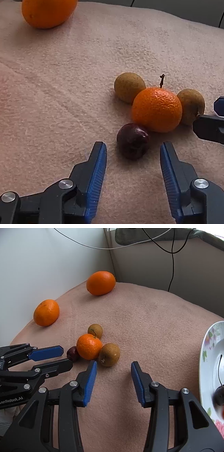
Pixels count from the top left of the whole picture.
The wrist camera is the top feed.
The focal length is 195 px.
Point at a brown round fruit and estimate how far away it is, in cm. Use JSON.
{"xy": [130, 87], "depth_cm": 15.3}
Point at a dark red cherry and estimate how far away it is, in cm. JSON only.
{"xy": [133, 141], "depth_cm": 12.5}
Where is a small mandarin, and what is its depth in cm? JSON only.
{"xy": [157, 109], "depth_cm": 13.1}
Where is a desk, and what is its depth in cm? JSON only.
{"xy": [42, 83], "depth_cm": 15.5}
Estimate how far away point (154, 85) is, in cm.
18.4
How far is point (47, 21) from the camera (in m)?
0.195
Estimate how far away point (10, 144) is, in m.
0.114
